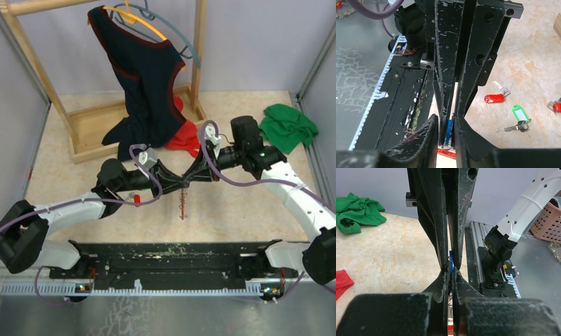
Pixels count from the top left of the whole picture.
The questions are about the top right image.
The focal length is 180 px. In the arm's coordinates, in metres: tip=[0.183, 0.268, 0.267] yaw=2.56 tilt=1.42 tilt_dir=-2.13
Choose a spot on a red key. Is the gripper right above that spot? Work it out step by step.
Red key: pixel (494, 98)
Where the gripper would land: (447, 118)
Offset right in the image ≈ 0.082 m
Offset up in the image ≈ 0.157 m
Image right, in the arm's axes = (cos(yaw), sin(yaw)) = (cos(2.56), sin(2.56)) = (-0.836, 0.549)
Image up, in the arm's axes = (-sin(yaw), cos(yaw)) = (-0.549, -0.836)
Move = offset right · image right + offset up · image up = 0.082 · (-0.836, 0.549) + 0.157 · (-0.549, -0.836) = (-0.155, -0.086) m
New position = tip + move = (0.183, 0.268) + (-0.155, -0.086) = (0.028, 0.182) m
Distance to move = √((-0.155)² + (-0.086)²) = 0.177 m
Lined up (within 0.02 m)? 0.177 ≥ 0.02, so no
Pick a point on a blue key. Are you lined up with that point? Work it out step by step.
Blue key: pixel (448, 131)
Where the gripper would land: (447, 118)
Offset right in the image ≈ 0.000 m
Offset up in the image ≈ -0.009 m
Image right, in the arm's axes = (cos(yaw), sin(yaw)) = (cos(2.56), sin(2.56)) = (-0.836, 0.549)
Image up, in the arm's axes = (-sin(yaw), cos(yaw)) = (-0.549, -0.836)
Move = offset right · image right + offset up · image up = 0.000 · (-0.836, 0.549) + (-0.009) · (-0.549, -0.836) = (0.005, 0.008) m
New position = tip + move = (0.183, 0.268) + (0.005, 0.008) = (0.188, 0.276) m
Distance to move = √(0.005² + 0.008²) = 0.009 m
Lined up (within 0.02 m)? 0.009 < 0.02, so yes
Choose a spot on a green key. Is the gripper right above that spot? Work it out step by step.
Green key: pixel (519, 115)
Where the gripper would land: (447, 118)
Offset right in the image ≈ 0.131 m
Offset up in the image ≈ 0.110 m
Image right, in the arm's axes = (cos(yaw), sin(yaw)) = (cos(2.56), sin(2.56)) = (-0.836, 0.549)
Image up, in the arm's axes = (-sin(yaw), cos(yaw)) = (-0.549, -0.836)
Move = offset right · image right + offset up · image up = 0.131 · (-0.836, 0.549) + 0.110 · (-0.549, -0.836) = (-0.170, -0.020) m
New position = tip + move = (0.183, 0.268) + (-0.170, -0.020) = (0.013, 0.248) m
Distance to move = √((-0.170)² + (-0.020)²) = 0.171 m
Lined up (within 0.02 m)? 0.171 ≥ 0.02, so no
